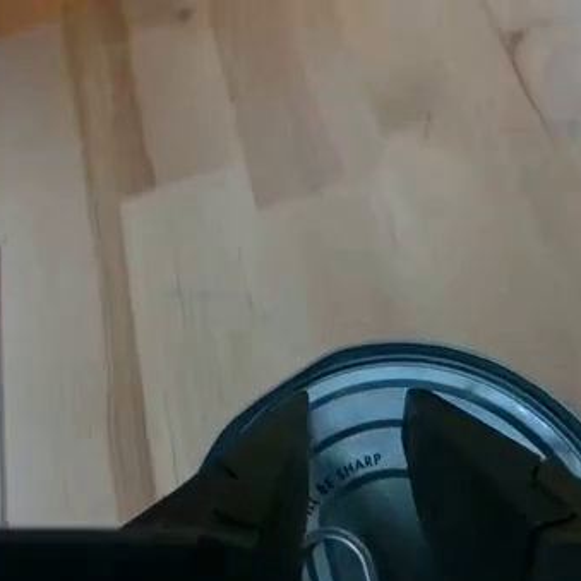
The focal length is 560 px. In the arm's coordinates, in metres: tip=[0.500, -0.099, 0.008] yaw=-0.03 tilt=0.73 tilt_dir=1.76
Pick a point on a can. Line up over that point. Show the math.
Can: at (362, 501)
Spot straight below the gripper: (368, 420)
Error right in the picture ≈ -0.002 m
Error up in the picture ≈ -0.017 m
Picture right, in the arm's axes = (cos(yaw), sin(yaw)) = (cos(-0.03), sin(-0.03)) = (1.000, -0.030)
Picture up, in the arm's axes = (-sin(yaw), cos(yaw)) = (0.030, 1.000)
Move = error right × picture right + error up × picture up = -0.002 × (1.000, -0.030) + (-0.017) × (0.030, 1.000) = (-0.003, -0.017) m
Goal = tip + move = (0.500, -0.099) + (-0.003, -0.017) = (0.497, -0.116) m
Distance to move = √((-0.003)² + (-0.017)²) = 0.017 m
Lined up before moving (within 0.02 m)? 0.017 < 0.02, so yes
